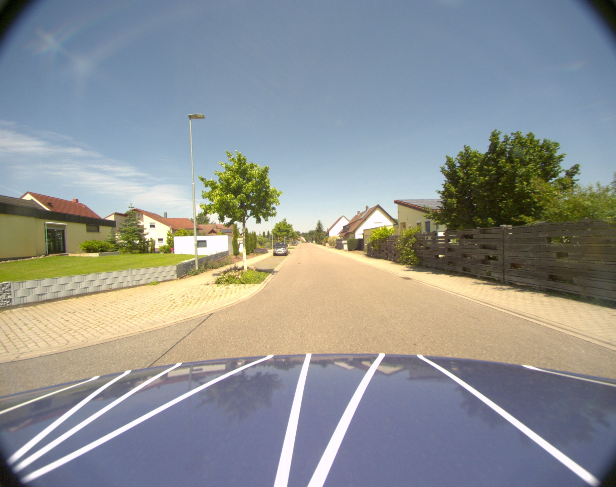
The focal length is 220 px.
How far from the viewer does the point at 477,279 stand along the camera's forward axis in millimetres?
7952

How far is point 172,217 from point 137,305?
167 feet

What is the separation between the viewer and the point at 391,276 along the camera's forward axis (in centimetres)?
1017

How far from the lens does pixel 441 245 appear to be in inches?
392

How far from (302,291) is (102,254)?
17.2 meters

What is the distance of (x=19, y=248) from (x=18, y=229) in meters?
1.16

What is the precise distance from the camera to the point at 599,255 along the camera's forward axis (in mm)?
5115

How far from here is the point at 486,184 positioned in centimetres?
723

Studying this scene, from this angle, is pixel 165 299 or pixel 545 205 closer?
pixel 545 205

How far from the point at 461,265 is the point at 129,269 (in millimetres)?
17158

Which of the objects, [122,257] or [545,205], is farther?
[122,257]

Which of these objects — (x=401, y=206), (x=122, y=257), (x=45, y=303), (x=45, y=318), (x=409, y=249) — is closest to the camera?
(x=45, y=318)

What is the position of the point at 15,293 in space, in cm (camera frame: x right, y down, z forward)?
(-776, 126, 571)

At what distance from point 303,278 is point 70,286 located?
784cm

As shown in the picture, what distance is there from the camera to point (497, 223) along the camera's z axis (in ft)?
25.2

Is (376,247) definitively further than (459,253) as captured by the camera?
Yes

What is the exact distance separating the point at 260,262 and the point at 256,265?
2.00 metres

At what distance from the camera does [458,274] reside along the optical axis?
29.5 feet

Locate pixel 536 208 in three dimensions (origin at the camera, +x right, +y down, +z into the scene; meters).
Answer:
(6.90, -1.13, 6.57)

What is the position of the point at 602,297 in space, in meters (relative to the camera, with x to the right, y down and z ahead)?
(6.28, 1.10, 4.63)

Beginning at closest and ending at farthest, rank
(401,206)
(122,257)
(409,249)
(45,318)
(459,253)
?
(45,318) → (459,253) → (409,249) → (122,257) → (401,206)

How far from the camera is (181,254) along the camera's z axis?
22283mm

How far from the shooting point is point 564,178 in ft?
22.3
